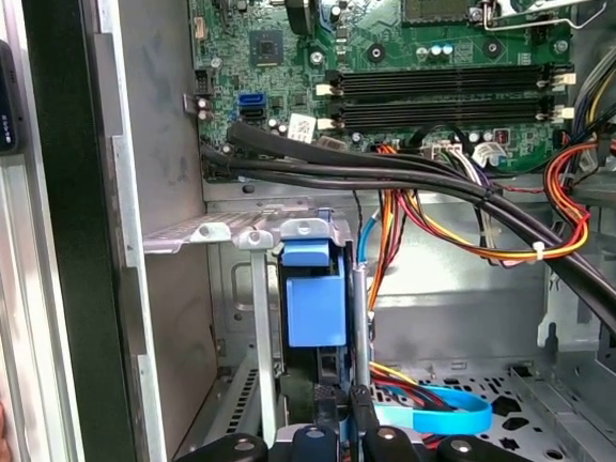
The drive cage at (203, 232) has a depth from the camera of 15.4 cm.
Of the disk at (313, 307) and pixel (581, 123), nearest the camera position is the disk at (313, 307).
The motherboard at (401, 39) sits 27.4 cm from the camera.
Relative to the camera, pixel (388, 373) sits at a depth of 21.5 cm.
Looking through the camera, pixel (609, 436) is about 23.4 cm away.
